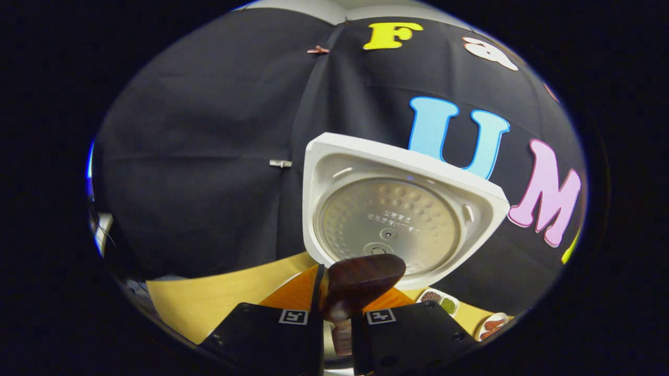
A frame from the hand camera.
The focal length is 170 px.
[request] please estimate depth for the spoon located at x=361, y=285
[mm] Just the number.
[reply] 60
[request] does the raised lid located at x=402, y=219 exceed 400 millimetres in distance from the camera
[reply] No
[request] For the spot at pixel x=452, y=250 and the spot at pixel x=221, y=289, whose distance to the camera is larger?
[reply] spot at pixel x=221, y=289
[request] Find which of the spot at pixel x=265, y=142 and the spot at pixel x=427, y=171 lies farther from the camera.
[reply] spot at pixel x=265, y=142
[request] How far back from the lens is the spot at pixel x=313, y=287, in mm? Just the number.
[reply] 100
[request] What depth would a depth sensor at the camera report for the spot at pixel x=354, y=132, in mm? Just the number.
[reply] 545
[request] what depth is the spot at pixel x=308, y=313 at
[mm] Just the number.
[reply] 69
